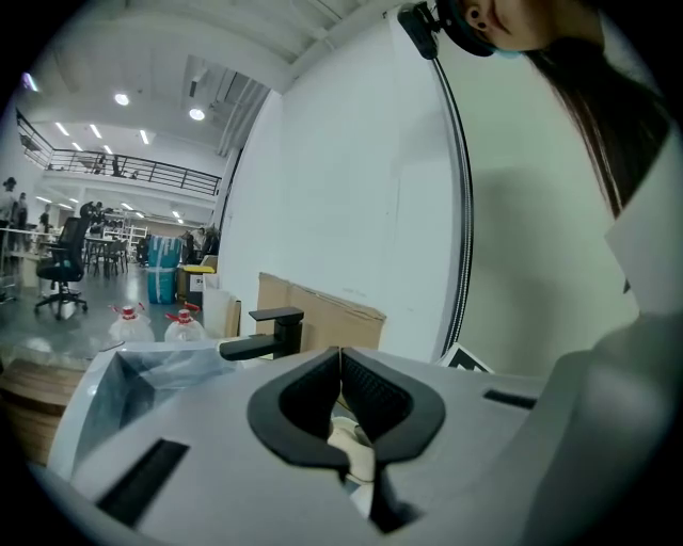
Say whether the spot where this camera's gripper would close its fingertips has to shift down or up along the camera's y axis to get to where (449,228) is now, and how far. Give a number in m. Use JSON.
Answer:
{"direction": "up", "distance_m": 0.114}

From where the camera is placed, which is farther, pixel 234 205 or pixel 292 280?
pixel 234 205

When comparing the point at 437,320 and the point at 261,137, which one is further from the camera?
the point at 261,137

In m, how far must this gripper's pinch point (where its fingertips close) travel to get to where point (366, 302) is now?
0.198

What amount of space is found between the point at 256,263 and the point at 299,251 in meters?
0.411

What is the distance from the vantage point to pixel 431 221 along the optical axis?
0.224 metres

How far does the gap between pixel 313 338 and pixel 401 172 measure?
0.410 metres

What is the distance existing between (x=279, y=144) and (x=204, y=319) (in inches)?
50.96

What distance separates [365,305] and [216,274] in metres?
2.199

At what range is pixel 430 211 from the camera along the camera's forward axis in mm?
225

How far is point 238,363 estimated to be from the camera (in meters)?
0.354

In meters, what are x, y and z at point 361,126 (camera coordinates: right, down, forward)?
(0.057, -0.402, 0.357)

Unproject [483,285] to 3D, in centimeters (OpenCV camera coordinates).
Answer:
(36.7, 3.9, 33.1)

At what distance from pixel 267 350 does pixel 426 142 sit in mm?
482

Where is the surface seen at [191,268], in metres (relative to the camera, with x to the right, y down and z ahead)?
(-1.985, -0.026, 1.686)

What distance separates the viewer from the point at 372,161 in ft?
1.044

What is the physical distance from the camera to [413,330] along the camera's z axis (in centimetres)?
23.0

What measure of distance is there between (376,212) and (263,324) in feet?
1.971

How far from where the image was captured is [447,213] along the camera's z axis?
0.206 meters

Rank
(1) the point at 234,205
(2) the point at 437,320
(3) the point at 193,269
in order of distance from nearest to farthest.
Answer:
(2) the point at 437,320 < (1) the point at 234,205 < (3) the point at 193,269

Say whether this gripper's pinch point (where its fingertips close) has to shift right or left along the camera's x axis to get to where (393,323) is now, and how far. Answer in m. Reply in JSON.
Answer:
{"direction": "right", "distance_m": 0.080}

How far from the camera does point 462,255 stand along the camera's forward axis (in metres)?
0.365

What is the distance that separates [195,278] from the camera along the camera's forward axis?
161.8 centimetres

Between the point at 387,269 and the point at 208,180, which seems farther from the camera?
the point at 208,180

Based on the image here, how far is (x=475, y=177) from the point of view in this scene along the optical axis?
341 millimetres

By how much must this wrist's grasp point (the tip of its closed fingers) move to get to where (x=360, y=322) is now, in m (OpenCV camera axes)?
(0.027, 0.042, 0.173)

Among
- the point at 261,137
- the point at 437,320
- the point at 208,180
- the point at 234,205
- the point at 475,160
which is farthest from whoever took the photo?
the point at 208,180
